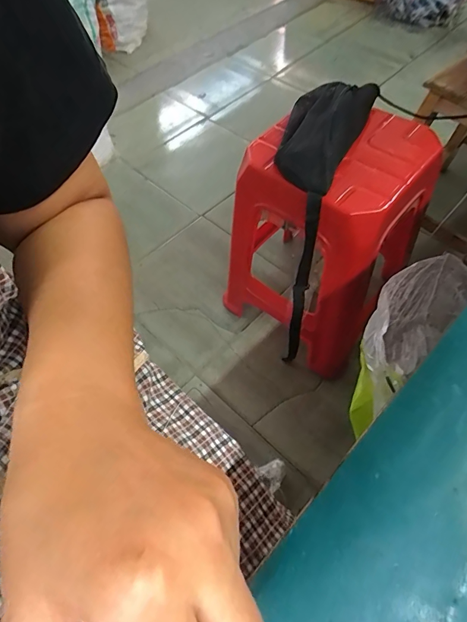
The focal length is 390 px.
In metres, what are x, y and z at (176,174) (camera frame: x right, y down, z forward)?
(-0.211, -0.503, 1.434)

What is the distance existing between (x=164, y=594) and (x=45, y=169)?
0.726 ft

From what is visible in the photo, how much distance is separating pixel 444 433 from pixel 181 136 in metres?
1.58

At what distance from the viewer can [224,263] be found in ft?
3.73

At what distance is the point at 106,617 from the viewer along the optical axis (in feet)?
0.35

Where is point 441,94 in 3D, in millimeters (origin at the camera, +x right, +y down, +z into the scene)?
(448, -467, 838)

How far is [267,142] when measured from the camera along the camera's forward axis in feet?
2.30

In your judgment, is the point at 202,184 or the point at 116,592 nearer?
the point at 116,592

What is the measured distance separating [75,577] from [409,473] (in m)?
0.16

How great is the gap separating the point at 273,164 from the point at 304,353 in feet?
1.51

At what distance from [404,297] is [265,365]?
1.671 ft

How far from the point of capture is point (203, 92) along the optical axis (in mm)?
1657

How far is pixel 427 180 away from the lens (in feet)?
2.33

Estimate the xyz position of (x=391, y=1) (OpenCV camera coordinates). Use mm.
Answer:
(680, -1331, 1670)

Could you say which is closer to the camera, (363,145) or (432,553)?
(432,553)

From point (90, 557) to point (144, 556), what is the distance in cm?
1.7

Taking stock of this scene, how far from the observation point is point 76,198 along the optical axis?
268 mm

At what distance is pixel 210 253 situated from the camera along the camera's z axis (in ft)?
3.86

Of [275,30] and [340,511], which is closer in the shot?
[340,511]

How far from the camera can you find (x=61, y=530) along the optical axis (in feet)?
0.41

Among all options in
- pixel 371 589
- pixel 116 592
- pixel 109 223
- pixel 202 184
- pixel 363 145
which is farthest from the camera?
pixel 202 184

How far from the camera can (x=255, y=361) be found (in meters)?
1.01

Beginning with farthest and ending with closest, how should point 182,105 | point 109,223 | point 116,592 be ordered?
point 182,105
point 109,223
point 116,592
